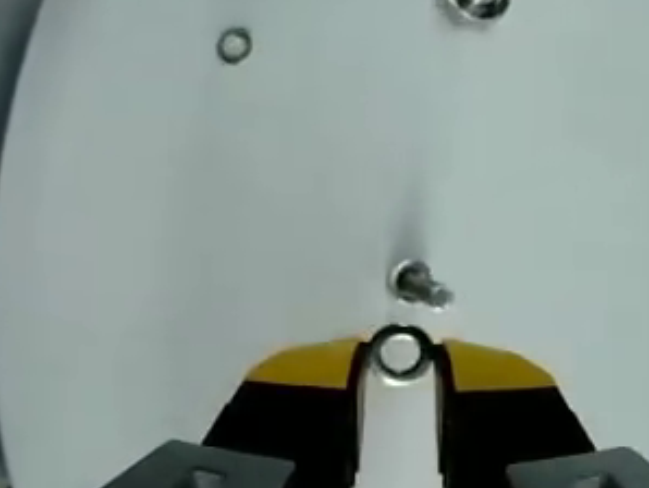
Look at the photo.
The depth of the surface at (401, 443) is 211 millimeters.
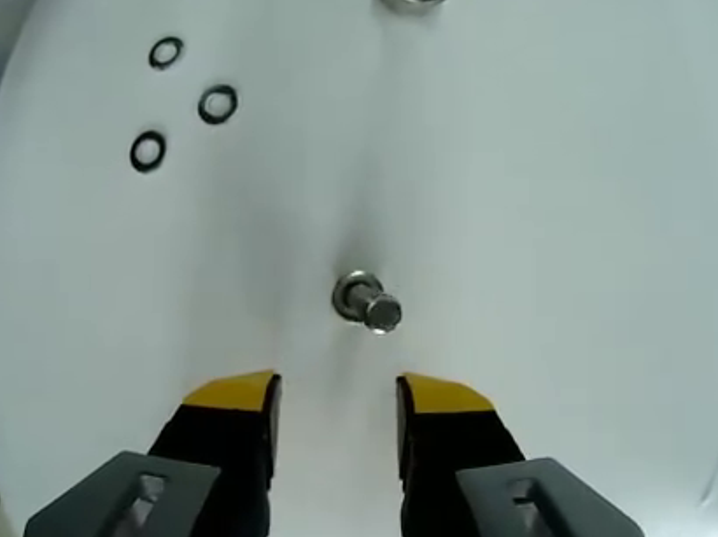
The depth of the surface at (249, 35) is 139 millimeters.
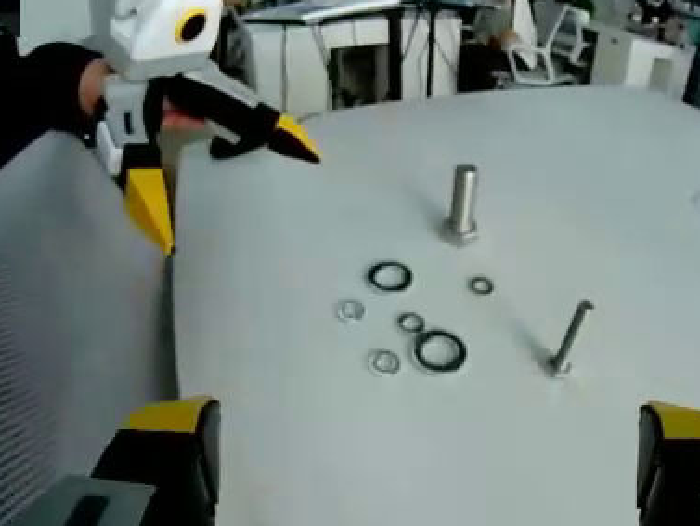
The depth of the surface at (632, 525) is 132 millimeters.
